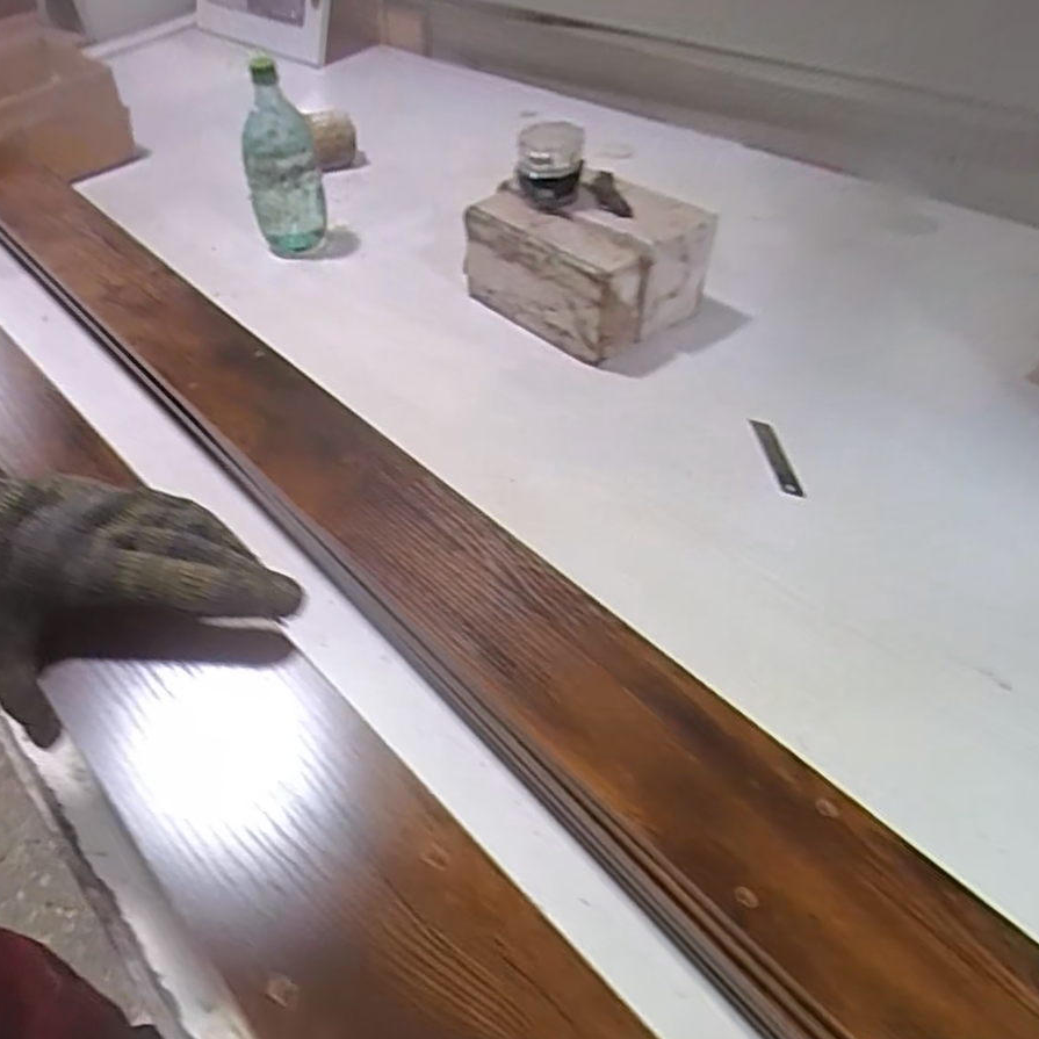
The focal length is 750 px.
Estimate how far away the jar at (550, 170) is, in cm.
74.5
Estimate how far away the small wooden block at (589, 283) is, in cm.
80.4
